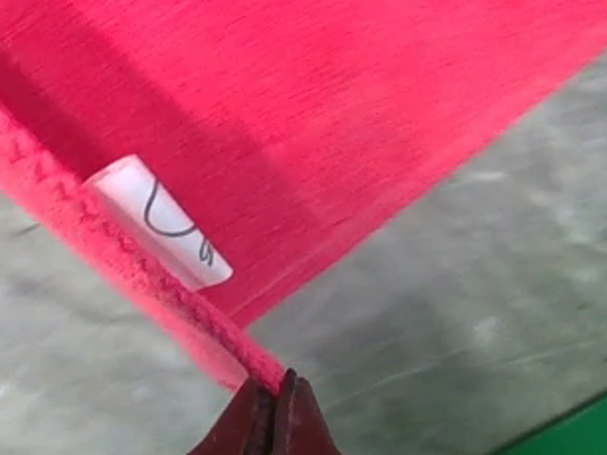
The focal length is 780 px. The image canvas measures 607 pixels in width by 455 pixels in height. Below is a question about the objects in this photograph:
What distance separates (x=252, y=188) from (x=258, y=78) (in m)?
0.023

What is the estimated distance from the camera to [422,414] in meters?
0.203

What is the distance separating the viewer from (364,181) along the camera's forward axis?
0.162m

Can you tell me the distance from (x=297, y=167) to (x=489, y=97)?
4.1 centimetres

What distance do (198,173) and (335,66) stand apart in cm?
3.3

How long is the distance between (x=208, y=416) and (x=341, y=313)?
0.042 meters

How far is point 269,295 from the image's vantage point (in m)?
0.171

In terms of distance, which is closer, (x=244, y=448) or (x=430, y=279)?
(x=244, y=448)

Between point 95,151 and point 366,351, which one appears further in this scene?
point 366,351

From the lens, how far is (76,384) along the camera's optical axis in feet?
0.573

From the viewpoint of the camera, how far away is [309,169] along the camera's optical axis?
0.517 feet

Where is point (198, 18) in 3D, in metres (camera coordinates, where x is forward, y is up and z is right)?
(0.139, 0.036, -0.018)

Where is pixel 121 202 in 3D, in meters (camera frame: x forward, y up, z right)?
(0.130, 0.004, -0.030)

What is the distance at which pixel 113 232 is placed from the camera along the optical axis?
0.133 m

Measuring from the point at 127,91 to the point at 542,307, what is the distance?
0.113m

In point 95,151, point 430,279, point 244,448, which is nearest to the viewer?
point 244,448

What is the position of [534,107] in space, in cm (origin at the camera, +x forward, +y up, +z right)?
(16.4, 2.5, 4.8)

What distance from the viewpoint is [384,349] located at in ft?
0.617

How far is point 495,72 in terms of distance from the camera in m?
0.156

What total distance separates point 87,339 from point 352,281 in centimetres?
6.0

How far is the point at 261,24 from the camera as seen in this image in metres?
0.142

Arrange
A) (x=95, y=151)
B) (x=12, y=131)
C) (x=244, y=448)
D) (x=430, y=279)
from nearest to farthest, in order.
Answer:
(x=244, y=448) < (x=12, y=131) < (x=95, y=151) < (x=430, y=279)

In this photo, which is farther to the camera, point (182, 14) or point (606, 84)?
point (606, 84)
